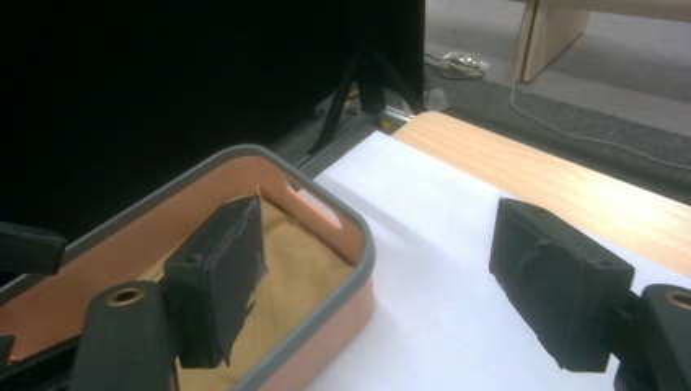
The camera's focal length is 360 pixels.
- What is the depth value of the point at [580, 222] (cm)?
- That's 33.9 cm.
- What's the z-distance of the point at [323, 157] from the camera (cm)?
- It's roughly 147.2 cm from the lens.
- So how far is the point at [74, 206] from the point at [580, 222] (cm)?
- Just about 118.6 cm.
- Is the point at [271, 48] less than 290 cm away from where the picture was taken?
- Yes.
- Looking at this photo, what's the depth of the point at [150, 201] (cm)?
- 30.4 cm.
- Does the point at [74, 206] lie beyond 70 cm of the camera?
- Yes.
